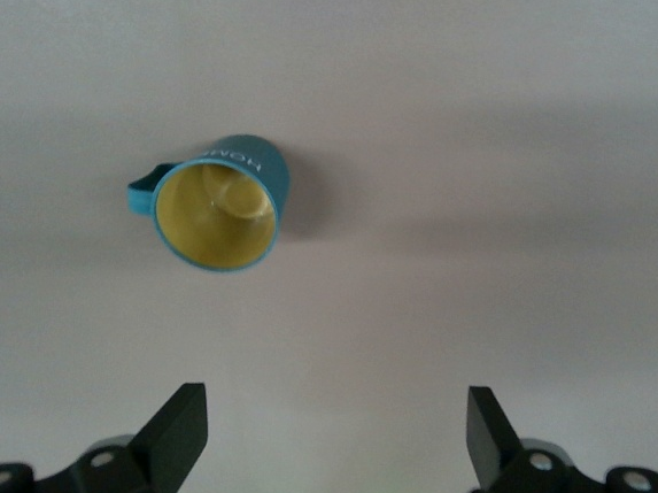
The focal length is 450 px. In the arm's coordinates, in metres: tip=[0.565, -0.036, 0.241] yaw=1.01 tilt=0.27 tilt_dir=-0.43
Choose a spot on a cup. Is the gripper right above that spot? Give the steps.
Cup: at (213, 203)
Where the gripper would land: (344, 197)
Error right in the image ≈ -0.114 m
Error up in the image ≈ -0.002 m
Image right, in the arm's axes = (cos(yaw), sin(yaw)) = (cos(1.01), sin(1.01)) = (0.532, 0.847)
Image up, in the arm's axes = (-sin(yaw), cos(yaw)) = (-0.847, 0.532)
Move = error right * image right + error up * image up = -0.114 * (0.532, 0.847) + (-0.002) * (-0.847, 0.532) = (-0.059, -0.098) m
New position = tip + move = (0.565, -0.036) + (-0.059, -0.098) = (0.506, -0.134) m
Length of the move = sqrt((-0.059)^2 + (-0.098)^2) = 0.114 m
Lined up (within 0.02 m)? 0.114 >= 0.02, so no
